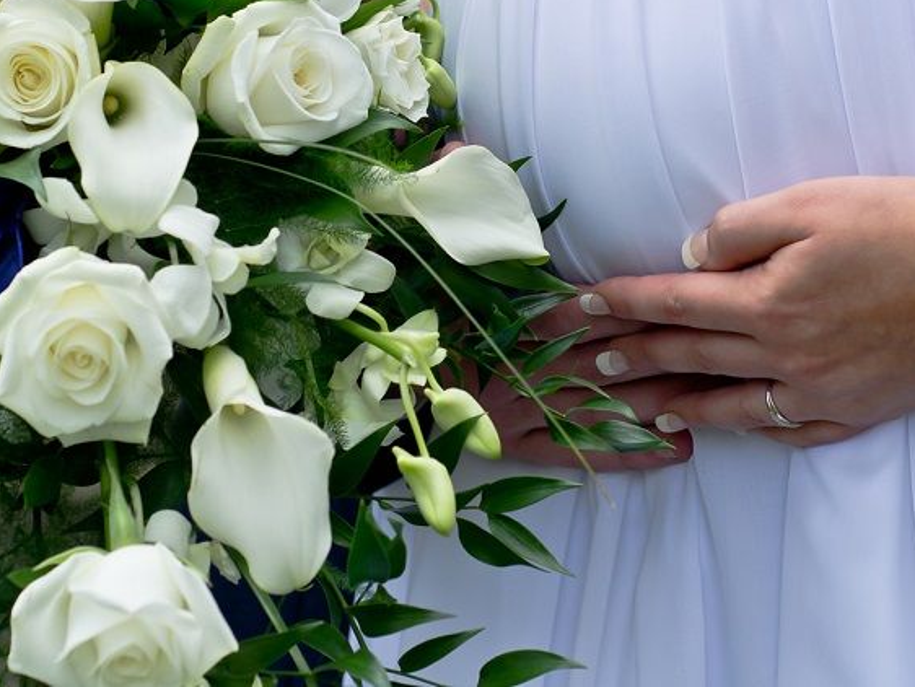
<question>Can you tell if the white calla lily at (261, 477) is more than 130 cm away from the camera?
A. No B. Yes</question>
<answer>A</answer>
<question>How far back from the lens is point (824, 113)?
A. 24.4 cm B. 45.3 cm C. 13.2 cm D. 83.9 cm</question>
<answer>D</answer>
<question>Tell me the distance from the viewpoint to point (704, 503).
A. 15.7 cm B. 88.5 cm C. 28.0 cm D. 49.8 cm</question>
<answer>B</answer>
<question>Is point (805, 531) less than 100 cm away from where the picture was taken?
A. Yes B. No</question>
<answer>A</answer>
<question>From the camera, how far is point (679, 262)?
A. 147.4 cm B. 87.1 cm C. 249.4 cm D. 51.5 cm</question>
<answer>B</answer>
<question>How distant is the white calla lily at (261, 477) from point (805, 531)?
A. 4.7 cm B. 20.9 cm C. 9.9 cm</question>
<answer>B</answer>
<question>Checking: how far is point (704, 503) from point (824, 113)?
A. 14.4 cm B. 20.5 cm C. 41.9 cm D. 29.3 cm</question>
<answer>A</answer>
